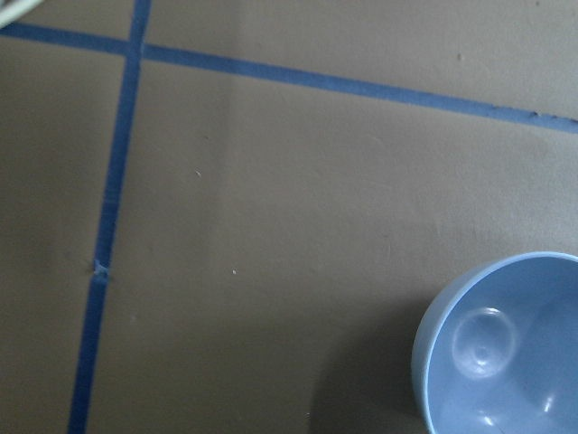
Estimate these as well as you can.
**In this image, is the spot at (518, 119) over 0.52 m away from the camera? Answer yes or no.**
no

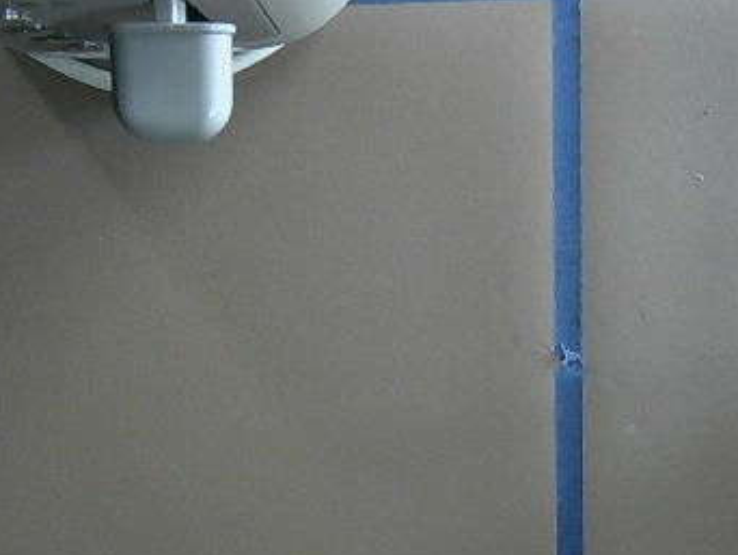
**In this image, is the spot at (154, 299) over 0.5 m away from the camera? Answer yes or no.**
no

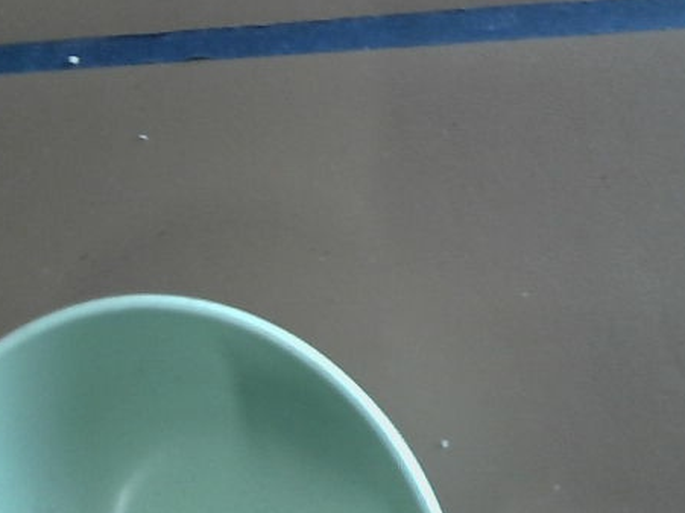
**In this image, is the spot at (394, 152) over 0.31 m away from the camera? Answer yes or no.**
no

